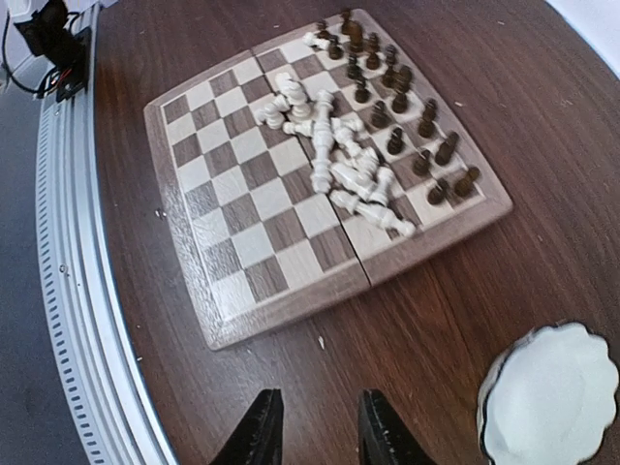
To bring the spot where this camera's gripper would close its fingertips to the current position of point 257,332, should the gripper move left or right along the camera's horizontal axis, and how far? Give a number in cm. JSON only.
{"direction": "left", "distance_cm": 4.7}

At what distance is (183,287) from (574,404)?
0.386 meters

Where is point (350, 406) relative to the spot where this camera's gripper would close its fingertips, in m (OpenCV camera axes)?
(0.028, 0.092, 0.154)

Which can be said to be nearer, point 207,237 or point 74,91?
point 207,237

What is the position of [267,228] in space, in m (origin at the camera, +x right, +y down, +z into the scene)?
(-0.038, -0.002, 0.270)

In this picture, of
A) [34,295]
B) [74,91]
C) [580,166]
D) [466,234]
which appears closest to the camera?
[466,234]

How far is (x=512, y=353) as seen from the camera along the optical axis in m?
0.199

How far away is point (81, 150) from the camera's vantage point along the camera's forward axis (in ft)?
1.197

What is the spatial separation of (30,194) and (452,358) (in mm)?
576

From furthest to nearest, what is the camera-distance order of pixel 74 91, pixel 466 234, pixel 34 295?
pixel 74 91 > pixel 34 295 > pixel 466 234

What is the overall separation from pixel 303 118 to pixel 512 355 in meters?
0.266

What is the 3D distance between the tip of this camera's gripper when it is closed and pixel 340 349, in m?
0.175

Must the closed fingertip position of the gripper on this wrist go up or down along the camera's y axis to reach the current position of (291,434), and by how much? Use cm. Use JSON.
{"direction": "down", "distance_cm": 12.1}

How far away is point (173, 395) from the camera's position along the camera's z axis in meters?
0.266

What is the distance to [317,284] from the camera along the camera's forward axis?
252 mm

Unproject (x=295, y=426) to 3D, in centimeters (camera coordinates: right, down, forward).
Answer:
(-1.6, 16.7, 24.6)

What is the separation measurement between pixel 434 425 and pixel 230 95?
1.209 feet

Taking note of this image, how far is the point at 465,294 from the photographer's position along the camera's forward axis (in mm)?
258

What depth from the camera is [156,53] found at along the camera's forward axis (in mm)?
396

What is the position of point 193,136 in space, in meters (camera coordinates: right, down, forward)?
(-0.122, -0.095, 0.309)

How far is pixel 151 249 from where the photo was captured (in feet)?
1.013

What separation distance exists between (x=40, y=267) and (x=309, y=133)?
38.1cm

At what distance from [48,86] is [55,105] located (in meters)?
0.074

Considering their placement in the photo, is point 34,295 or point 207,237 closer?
point 207,237

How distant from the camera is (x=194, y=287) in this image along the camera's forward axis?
0.873ft

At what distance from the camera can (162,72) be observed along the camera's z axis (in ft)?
1.248

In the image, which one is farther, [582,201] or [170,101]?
[170,101]
